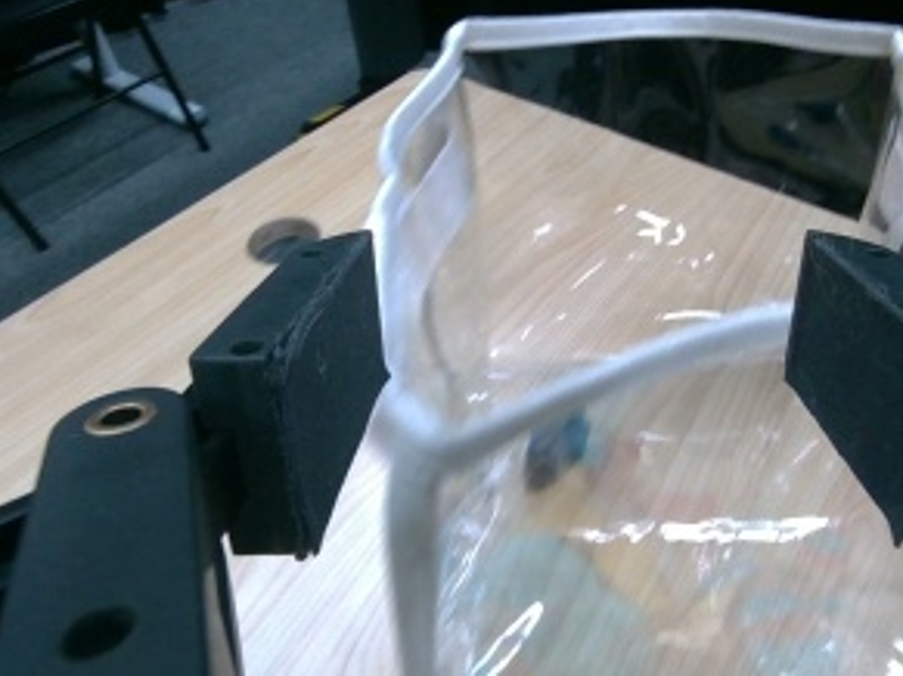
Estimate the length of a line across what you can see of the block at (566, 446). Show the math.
Physical size ≈ 3.9 cm
Opposite edges: (525, 467), (589, 435)
Size in the image = √((589 − 525)² + (467 − 435)²) = 72 px
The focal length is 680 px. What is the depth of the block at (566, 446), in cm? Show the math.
Distance = focal length × physical size / size in the image = 680 × 3.9 / 72 = 36.8 cm
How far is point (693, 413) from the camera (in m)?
0.375
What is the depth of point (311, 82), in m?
1.933
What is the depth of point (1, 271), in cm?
139.1
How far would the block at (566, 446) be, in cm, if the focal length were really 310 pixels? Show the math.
Distance = focal length × physical size / size in the image = 310 × 3.9 / 72 = 16.8 cm
